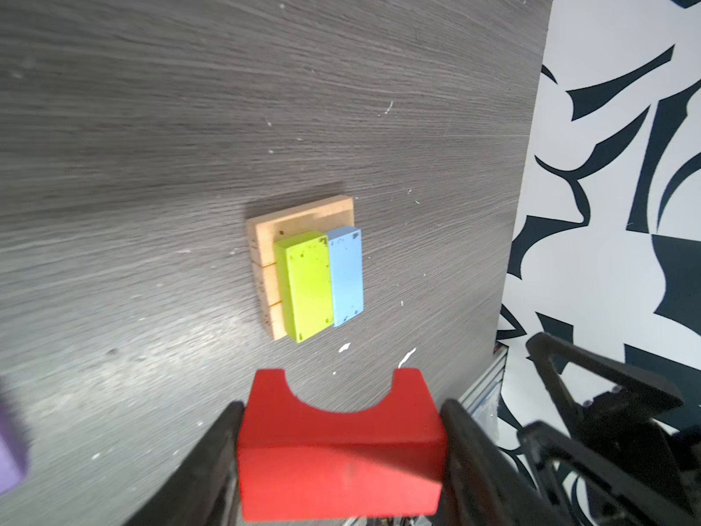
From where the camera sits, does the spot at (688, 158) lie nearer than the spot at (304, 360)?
no
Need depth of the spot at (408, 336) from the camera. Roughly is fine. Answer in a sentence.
Its depth is about 33 centimetres.
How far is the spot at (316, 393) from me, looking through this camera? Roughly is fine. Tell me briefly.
25 centimetres, roughly.
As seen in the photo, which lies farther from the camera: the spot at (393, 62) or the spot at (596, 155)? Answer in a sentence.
It's the spot at (596, 155).
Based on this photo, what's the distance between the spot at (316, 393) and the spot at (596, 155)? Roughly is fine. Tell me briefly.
Close to 51 centimetres.
